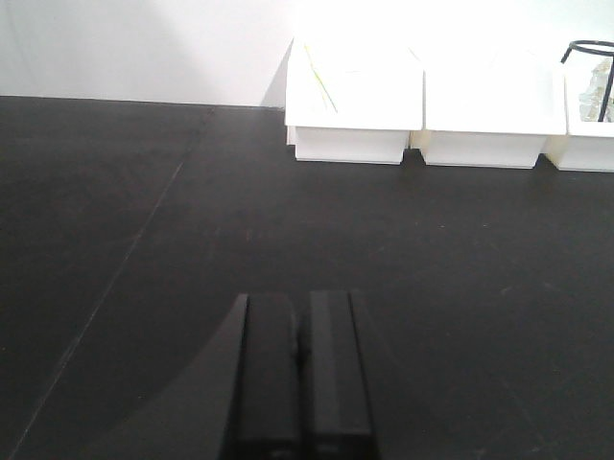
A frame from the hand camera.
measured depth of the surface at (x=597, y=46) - 67.3 cm
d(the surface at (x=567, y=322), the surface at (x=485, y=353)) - 7.9 cm
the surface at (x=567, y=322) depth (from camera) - 35.0 cm
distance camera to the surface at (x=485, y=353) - 31.9 cm
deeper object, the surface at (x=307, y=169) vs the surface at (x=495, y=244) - the surface at (x=307, y=169)
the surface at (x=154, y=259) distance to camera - 39.6 cm
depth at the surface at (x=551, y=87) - 55.2 cm
